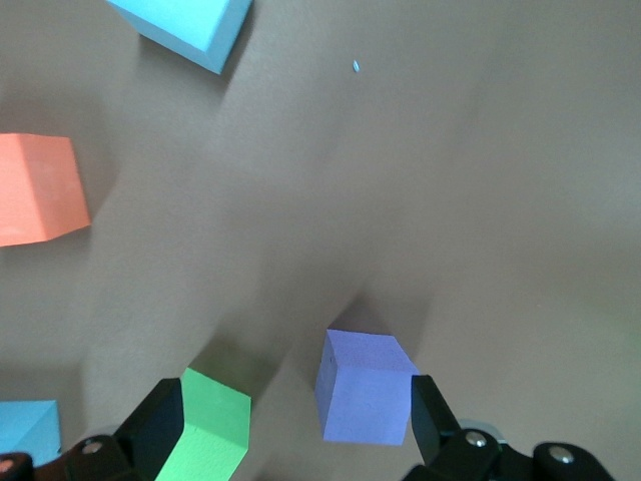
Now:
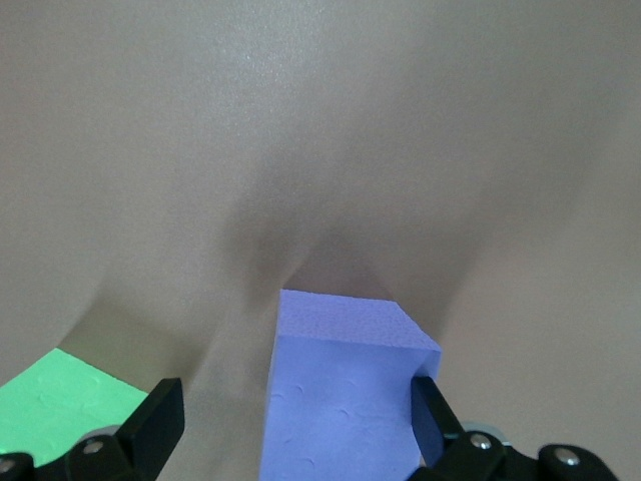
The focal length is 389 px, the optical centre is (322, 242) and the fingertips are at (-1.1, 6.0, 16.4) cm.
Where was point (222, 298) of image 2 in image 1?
[290, 333]
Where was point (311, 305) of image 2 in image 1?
[347, 342]
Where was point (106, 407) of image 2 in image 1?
[226, 403]
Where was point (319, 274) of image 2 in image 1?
[349, 319]
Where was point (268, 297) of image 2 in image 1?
[318, 332]
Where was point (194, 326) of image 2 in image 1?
[273, 351]
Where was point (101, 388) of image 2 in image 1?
[219, 391]
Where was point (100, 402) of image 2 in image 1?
[222, 400]
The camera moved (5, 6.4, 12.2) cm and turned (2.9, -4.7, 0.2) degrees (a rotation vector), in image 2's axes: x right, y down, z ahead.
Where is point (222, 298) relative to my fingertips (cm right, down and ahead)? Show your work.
In image 1: (290, 333)
Lens distortion: small
With the camera's turn undone = (290, 333) rotated by (-2.9, 4.7, -0.2) degrees = (322, 354)
Shift in x = 322 - 222 = 100 px
Pixels from centre = 322 - 322 = 0 px
Depth = (focal length * move right - pixels from centre * move ahead) / shift = (389 * 5 - 0 * 12.2) / 100 = (1945 - 0) / 100 = 1945 / 100 = 19.4 cm
Right of the camera = (x - centre x) * depth / focal length = (222 - 322) * 19.4 / 389 = -5.0 cm
Down from the camera = (y - centre y) * depth / focal length = (298 - 242) * 19.4 / 389 = 2.8 cm
Offset = (right, down, depth) - fingertips = (-5.0, 2.8, 19.4) - (-1.1, 6.0, 16.4) = (-3.9, -3.2, 3.0) cm
Between the fingers? no
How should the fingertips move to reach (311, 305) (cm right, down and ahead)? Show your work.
In image 1: (347, 342)
Lens distortion: small
With the camera's turn undone = (347, 342) rotated by (-2.9, 4.7, -0.2) degrees = (380, 364)
Shift in x = 380 - 311 = 69 px
Pixels from centre = 380 - 322 = 58 px
Depth = (focal length * move right - pixels from centre * move ahead) / shift = (389 * 5 - 58 * 12.2) / 69 = (1945 - 707.6) / 69 = 1237.4 / 69 = 17.9 cm
Right of the camera = (x - centre x) * depth / focal length = (311 - 322) * 17.9 / 389 = -0.5 cm
Down from the camera = (y - centre y) * depth / focal length = (305 - 242) * 17.9 / 389 = 2.9 cm
Offset = (right, down, depth) - fingertips = (-0.5, 2.9, 17.9) - (-1.1, 6.0, 16.4) = (0.6, -3.1, 1.5) cm
Between the fingers? no
